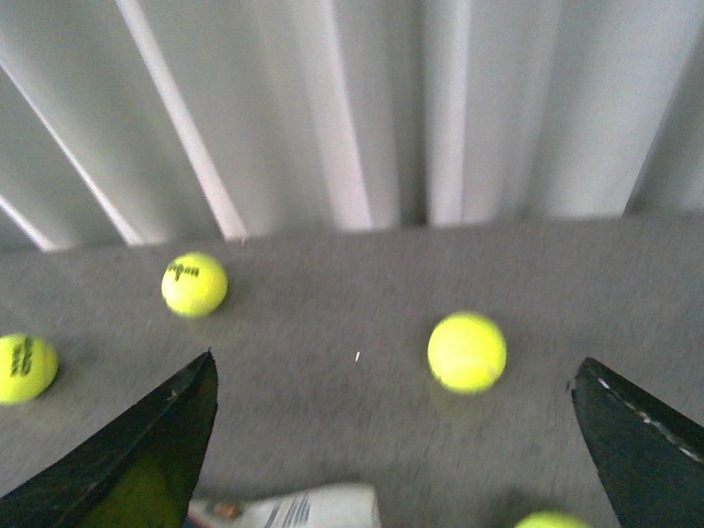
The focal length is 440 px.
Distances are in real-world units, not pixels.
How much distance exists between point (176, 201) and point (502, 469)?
0.505 meters

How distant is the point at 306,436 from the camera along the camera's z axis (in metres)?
0.392

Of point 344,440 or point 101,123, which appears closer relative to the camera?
point 344,440

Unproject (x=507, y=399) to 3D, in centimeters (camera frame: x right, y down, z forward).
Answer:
(13.8, 11.6, 38.8)

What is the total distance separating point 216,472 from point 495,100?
17.29 inches

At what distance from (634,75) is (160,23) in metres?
0.435

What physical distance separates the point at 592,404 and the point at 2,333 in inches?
26.08

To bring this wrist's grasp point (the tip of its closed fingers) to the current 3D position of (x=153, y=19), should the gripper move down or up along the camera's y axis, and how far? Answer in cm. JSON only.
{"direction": "up", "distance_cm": 24.0}

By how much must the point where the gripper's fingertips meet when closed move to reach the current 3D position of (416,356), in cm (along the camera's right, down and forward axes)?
(5.5, 6.4, 33.2)

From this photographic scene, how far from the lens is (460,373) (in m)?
0.365

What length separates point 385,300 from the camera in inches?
19.28

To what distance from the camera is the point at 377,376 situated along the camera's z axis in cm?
42.4

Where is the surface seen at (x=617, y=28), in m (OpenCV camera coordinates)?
(0.236, -0.215, 0.386)

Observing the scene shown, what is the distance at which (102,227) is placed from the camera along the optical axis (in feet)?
2.061

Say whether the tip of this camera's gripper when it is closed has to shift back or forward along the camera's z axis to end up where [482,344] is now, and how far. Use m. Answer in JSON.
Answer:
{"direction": "forward", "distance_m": 0.264}

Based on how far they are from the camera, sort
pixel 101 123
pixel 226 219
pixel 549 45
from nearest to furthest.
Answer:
pixel 549 45 → pixel 101 123 → pixel 226 219

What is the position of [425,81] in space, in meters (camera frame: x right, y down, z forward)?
(0.074, -0.192, 0.446)

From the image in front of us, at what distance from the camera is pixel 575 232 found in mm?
524

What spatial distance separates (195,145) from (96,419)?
30.1cm

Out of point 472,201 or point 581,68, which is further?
point 472,201

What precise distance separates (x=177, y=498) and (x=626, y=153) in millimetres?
531

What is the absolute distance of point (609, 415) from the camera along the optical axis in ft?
0.283

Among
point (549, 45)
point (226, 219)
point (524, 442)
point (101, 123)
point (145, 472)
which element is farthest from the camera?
point (226, 219)

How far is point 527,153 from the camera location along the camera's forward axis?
0.509m

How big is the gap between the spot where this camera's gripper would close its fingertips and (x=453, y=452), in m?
0.303

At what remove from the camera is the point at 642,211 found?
1.801 feet

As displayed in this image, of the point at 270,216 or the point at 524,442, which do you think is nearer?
the point at 524,442
